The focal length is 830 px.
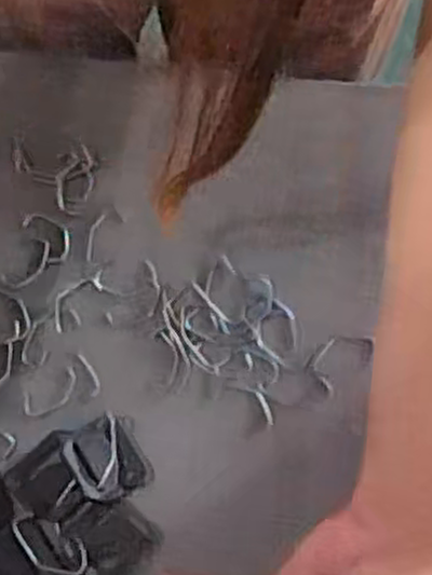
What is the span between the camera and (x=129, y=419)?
400mm

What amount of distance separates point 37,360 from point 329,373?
148mm

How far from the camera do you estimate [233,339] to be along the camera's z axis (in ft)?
1.39

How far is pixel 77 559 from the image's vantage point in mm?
364

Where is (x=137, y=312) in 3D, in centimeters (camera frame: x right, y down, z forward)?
(-4.1, 1.3, 42.5)

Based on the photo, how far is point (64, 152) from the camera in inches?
17.94

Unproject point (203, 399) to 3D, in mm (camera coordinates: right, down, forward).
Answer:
(-7, 57, 411)

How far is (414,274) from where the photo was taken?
292 mm

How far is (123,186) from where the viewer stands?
452 millimetres

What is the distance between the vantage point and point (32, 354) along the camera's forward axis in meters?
0.41

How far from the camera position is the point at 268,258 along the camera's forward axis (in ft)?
1.45

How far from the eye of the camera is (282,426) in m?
0.41

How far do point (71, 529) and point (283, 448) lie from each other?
111 mm

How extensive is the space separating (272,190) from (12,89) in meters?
0.16

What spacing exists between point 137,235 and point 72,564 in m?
0.17

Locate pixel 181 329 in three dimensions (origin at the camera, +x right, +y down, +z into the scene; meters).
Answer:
(-0.018, 0.022, 0.423)

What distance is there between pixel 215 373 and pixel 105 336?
0.06 meters
